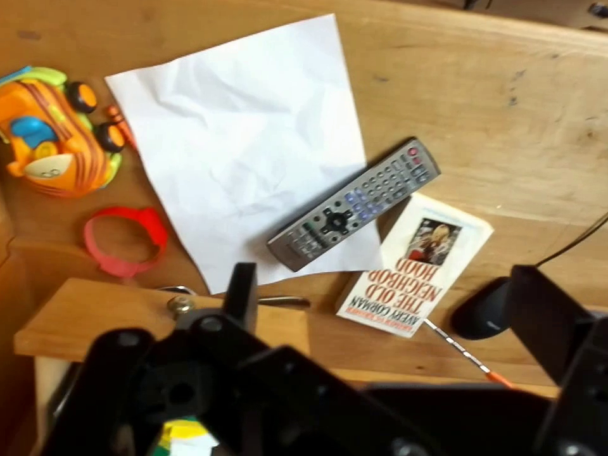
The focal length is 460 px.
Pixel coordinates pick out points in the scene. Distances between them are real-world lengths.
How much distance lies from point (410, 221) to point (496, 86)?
0.15 meters

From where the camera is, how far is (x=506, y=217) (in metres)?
0.52

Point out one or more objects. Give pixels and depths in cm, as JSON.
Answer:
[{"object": "drawer", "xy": [80, 314], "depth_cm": 35.4}]

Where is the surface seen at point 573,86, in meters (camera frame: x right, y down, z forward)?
(0.249, -0.131, 0.437)

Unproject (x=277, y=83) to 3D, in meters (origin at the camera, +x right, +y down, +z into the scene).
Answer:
(-0.025, -0.131, 0.421)

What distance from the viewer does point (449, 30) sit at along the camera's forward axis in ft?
1.33

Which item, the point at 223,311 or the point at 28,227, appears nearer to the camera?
the point at 223,311

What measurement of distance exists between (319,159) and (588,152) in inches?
10.63

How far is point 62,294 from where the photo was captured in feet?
1.21

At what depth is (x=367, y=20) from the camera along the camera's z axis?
0.40 m

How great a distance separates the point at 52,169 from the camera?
0.40m

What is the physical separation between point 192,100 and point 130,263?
22.0 centimetres

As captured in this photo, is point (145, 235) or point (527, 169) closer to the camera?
point (527, 169)

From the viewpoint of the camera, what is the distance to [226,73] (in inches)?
16.28

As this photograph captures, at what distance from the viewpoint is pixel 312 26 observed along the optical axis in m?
0.40

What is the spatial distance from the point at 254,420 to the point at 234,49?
14.45 inches

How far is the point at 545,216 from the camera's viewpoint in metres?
0.52

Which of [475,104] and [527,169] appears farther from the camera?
[527,169]
